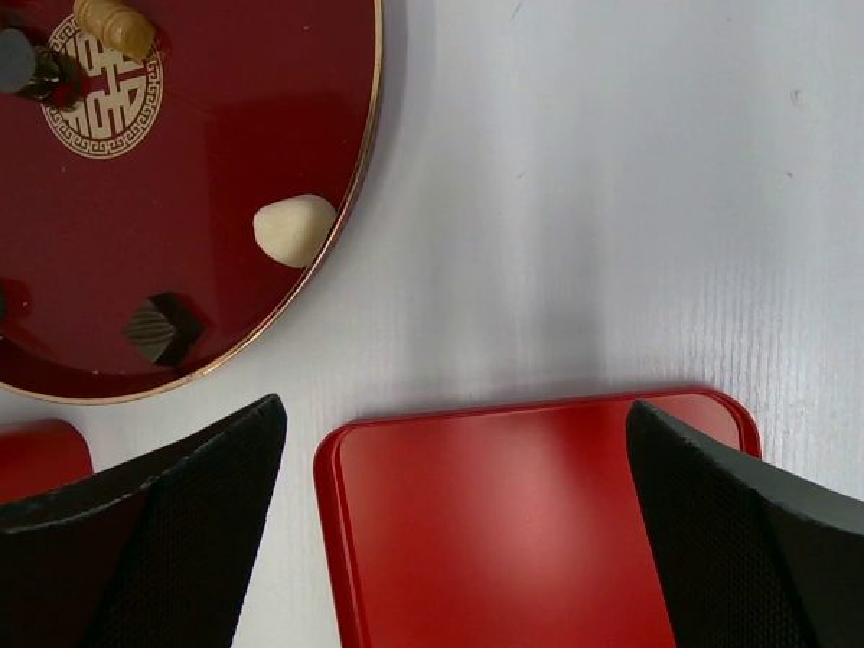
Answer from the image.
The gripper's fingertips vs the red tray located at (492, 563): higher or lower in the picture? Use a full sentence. In the picture, the gripper's fingertips appear higher than the red tray located at (492, 563).
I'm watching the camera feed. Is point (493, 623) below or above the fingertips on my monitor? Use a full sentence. In the picture, point (493, 623) is below the fingertips.
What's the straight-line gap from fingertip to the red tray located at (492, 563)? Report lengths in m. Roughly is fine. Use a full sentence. The Euclidean distance from the gripper fingertips to the red tray located at (492, 563) is 0.13 metres.
